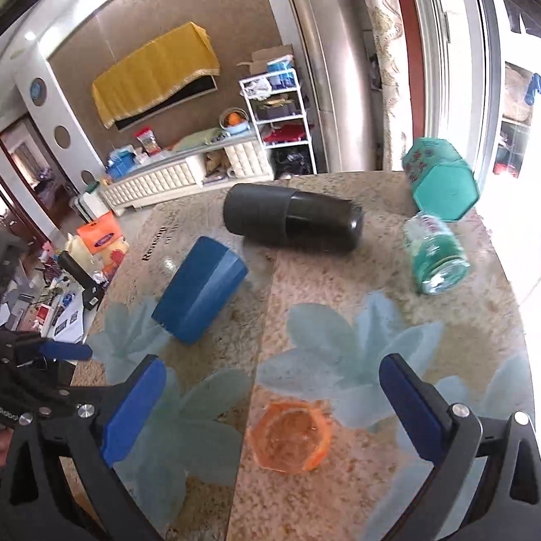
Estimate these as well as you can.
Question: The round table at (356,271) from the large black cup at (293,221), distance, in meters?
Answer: 0.10 meters

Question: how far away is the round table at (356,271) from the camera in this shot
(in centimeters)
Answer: 30 centimeters

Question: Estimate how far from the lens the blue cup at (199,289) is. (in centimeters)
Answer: 27 centimeters

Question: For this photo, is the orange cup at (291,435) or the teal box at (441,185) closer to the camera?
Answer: the orange cup

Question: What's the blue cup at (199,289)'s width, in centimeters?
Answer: 7 centimeters

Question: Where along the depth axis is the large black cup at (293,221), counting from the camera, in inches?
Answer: 12 inches

